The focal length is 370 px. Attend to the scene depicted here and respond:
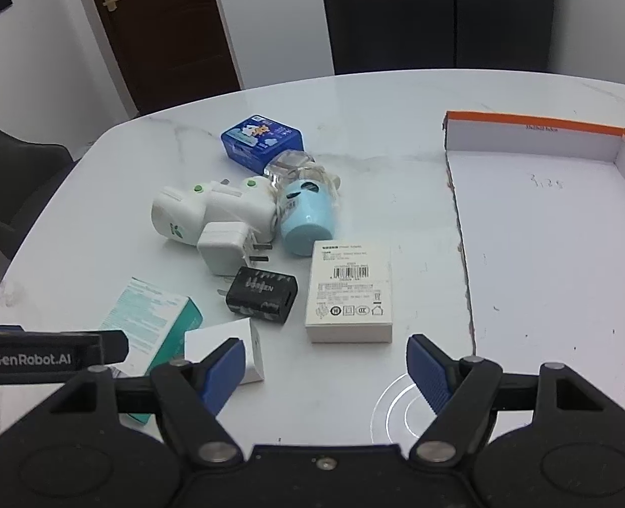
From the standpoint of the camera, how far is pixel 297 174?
344mm

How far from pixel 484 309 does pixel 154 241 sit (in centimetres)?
31.1

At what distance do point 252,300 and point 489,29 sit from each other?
1333 mm

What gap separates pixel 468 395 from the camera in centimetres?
7.4

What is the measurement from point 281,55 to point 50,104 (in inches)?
50.71

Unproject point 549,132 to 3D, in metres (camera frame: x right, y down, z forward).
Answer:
(0.255, -0.131, 0.330)

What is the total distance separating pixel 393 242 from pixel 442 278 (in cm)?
5.4

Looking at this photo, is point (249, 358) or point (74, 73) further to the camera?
point (74, 73)

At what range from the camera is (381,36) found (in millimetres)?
1134

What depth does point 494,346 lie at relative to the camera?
0.23 meters

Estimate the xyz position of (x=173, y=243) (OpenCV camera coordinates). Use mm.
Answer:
(-137, -11, 353)

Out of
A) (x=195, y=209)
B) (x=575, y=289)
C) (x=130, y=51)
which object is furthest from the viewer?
(x=130, y=51)

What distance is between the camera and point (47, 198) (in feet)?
3.35

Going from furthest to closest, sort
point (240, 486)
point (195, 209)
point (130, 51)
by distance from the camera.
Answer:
point (130, 51)
point (195, 209)
point (240, 486)

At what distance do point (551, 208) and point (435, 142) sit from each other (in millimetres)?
153

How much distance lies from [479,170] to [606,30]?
107.4cm

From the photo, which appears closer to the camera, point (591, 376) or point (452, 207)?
point (591, 376)

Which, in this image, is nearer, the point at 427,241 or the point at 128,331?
the point at 128,331

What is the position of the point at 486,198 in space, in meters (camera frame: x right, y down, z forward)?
(0.162, -0.053, 0.322)

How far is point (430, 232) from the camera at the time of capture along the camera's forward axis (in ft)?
1.01

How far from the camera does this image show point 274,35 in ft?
3.68

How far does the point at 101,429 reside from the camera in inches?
2.24

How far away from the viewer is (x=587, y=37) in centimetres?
87.0
